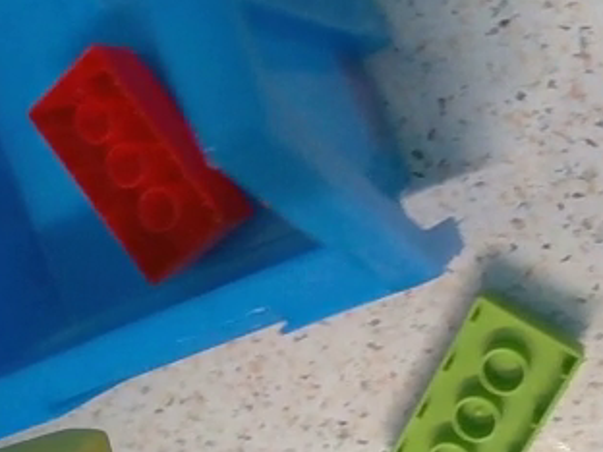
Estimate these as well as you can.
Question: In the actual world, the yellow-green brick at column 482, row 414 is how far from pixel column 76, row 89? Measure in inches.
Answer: about 5.9 in

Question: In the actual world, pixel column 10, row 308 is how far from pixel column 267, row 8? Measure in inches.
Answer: about 6.4 in

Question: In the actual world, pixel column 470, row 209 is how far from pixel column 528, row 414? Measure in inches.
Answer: about 2.3 in

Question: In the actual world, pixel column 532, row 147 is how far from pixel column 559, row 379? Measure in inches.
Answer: about 2.5 in

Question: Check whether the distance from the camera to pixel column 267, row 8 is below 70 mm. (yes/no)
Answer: no

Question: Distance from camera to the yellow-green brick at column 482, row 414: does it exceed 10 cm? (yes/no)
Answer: yes

